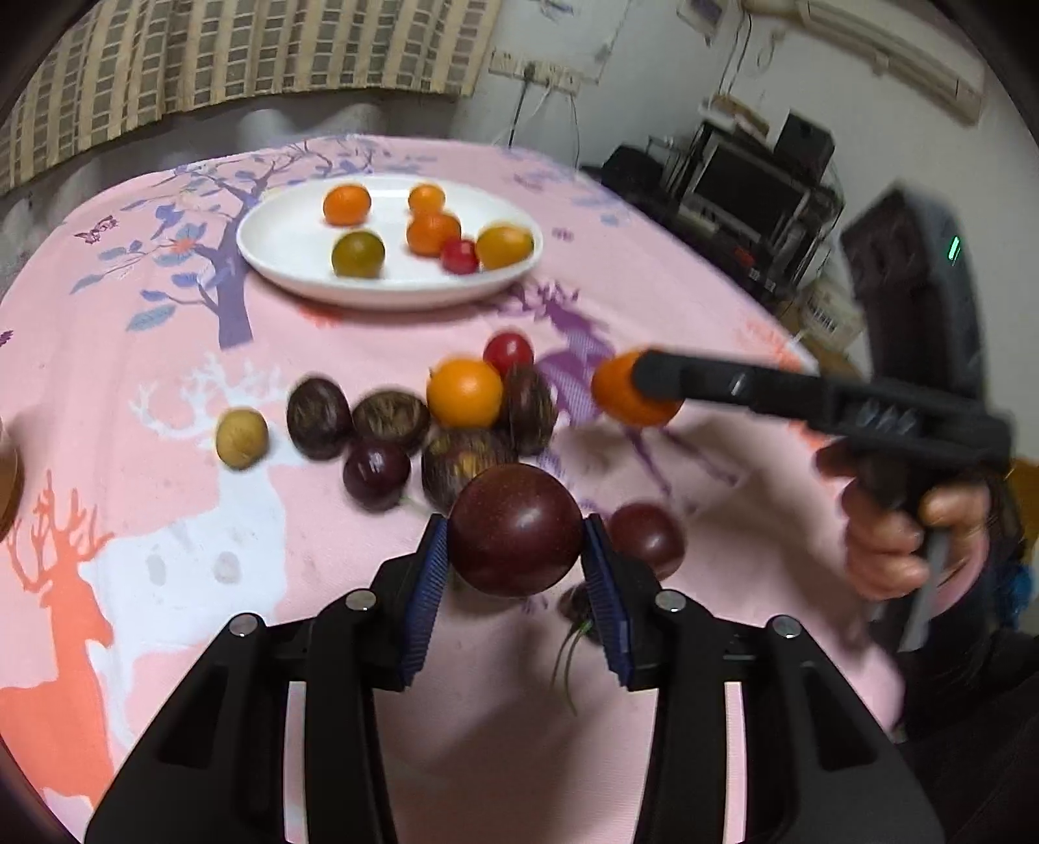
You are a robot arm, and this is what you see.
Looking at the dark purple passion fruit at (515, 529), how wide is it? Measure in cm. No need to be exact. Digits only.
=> 4
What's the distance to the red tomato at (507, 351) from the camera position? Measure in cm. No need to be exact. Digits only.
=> 22
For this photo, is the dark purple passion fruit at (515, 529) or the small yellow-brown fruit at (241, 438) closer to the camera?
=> dark purple passion fruit
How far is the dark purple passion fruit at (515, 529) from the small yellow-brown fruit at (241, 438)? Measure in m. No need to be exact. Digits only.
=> 0.13
